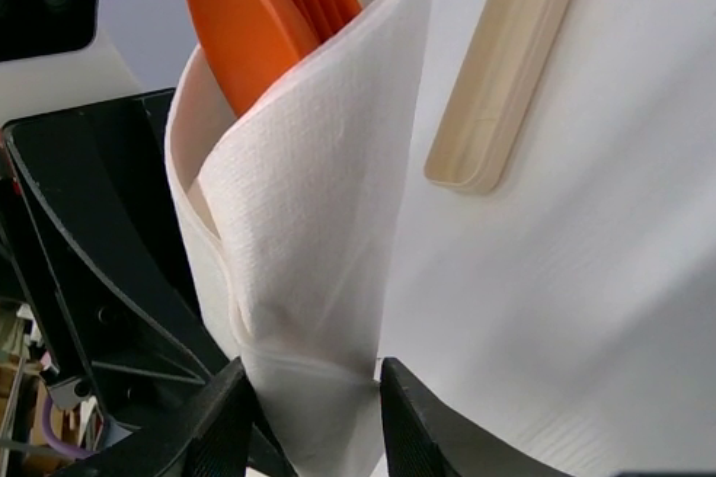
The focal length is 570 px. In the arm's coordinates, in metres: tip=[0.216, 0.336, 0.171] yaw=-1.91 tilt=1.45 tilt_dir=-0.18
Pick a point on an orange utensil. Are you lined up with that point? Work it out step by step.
Orange utensil: pixel (255, 35)
Spot straight below the gripper: (619, 460)
Offset right in the image: about 0.059 m, ignoring height (the point only appears left of the landing spot because of the viewpoint)
Offset up in the image: about 0.025 m
Image right, in the arm's axes = (cos(yaw), sin(yaw)) = (cos(-1.91), sin(-1.91)) = (-0.333, -0.943)
Image up, in the arm's axes = (-sin(yaw), cos(yaw)) = (0.943, -0.333)
Move = offset right * image right + offset up * image up = 0.059 * (-0.333, -0.943) + 0.025 * (0.943, -0.333) = (0.004, -0.064) m
New position = tip + move = (0.216, 0.336) + (0.004, -0.064) = (0.220, 0.272) m
Distance to move = sqrt(0.004^2 + (-0.064)^2) = 0.064 m
Lined up (within 0.02 m)? 0.064 >= 0.02, so no
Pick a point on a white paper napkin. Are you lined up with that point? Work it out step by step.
White paper napkin: pixel (297, 188)
Spot straight below the gripper: (619, 460)
Offset right in the image: about 0.049 m, ignoring height (the point only appears left of the landing spot because of the viewpoint)
Offset up in the image: about 0.009 m
Image right, in the arm's axes = (cos(yaw), sin(yaw)) = (cos(-1.91), sin(-1.91)) = (-0.333, -0.943)
Image up, in the arm's axes = (-sin(yaw), cos(yaw)) = (0.943, -0.333)
Move = offset right * image right + offset up * image up = 0.049 * (-0.333, -0.943) + 0.009 * (0.943, -0.333) = (-0.008, -0.049) m
New position = tip + move = (0.216, 0.336) + (-0.008, -0.049) = (0.208, 0.287) m
Distance to move = sqrt((-0.008)^2 + (-0.049)^2) = 0.050 m
Lined up (within 0.02 m)? 0.050 >= 0.02, so no
